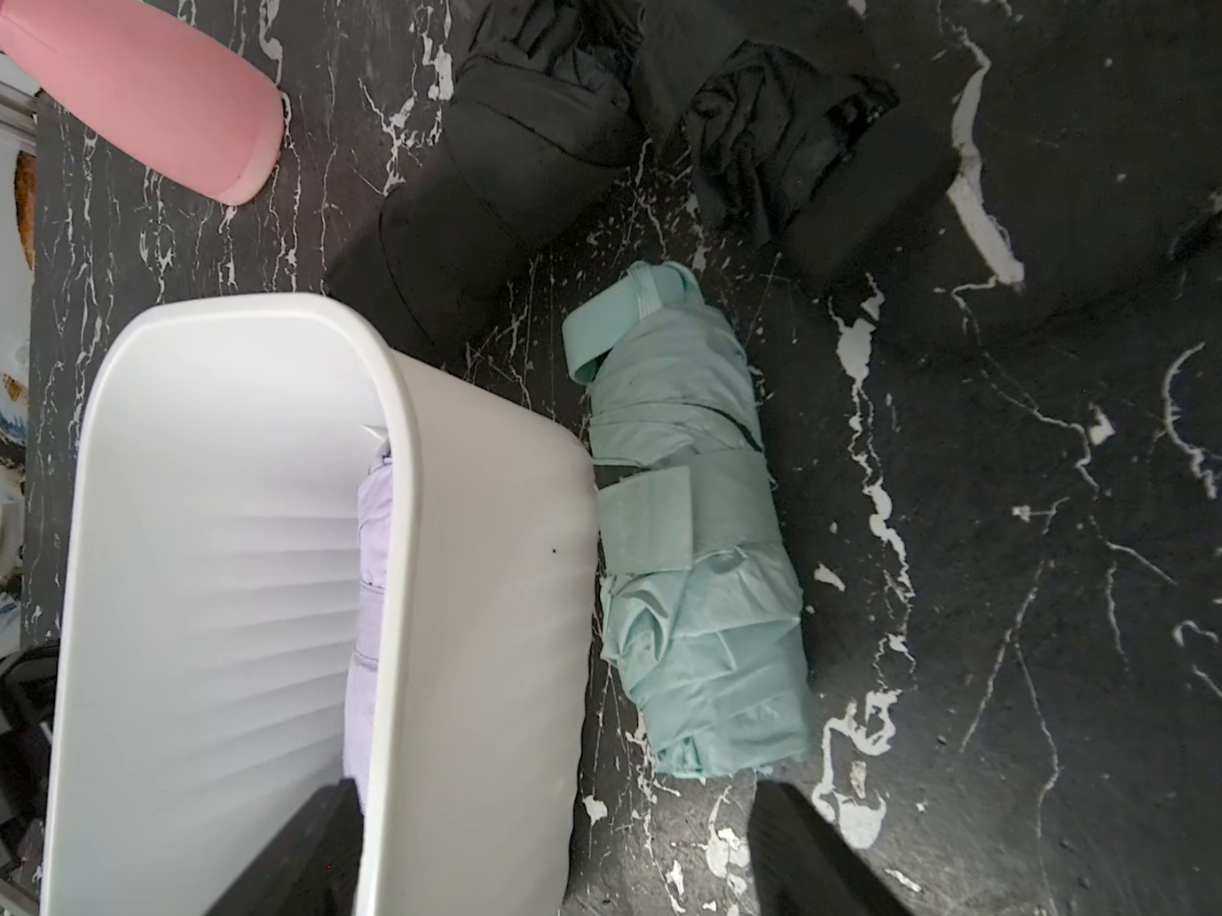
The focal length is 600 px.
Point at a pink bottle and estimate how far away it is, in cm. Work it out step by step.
Position in the image: (153, 83)
Opposite edges: (80, 119), (145, 5)
Size in the image = sqrt((145 - 80)^2 + (119 - 5)^2) = 131 px
Actual size ≈ 6.8 cm
Distance from the camera = focal length * actual size / size in the image = 600 * 6.8 / 131 = 31.1 cm
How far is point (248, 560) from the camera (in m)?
0.259
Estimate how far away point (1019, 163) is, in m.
0.192
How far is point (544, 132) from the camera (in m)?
0.225
